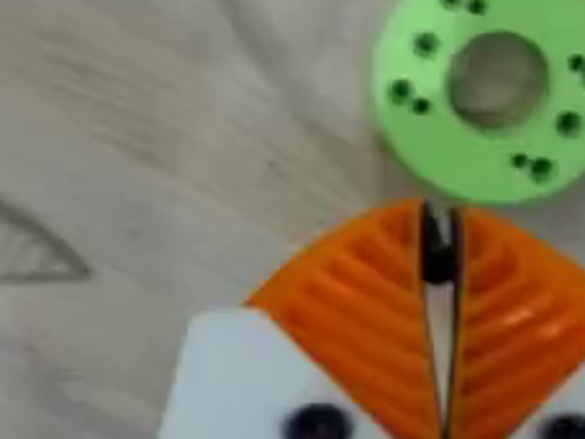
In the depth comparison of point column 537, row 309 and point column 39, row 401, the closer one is point column 537, row 309.
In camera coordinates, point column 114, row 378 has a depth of 0.394 m.
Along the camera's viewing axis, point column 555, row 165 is 0.325 m out.
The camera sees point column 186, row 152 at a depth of 0.362 m.
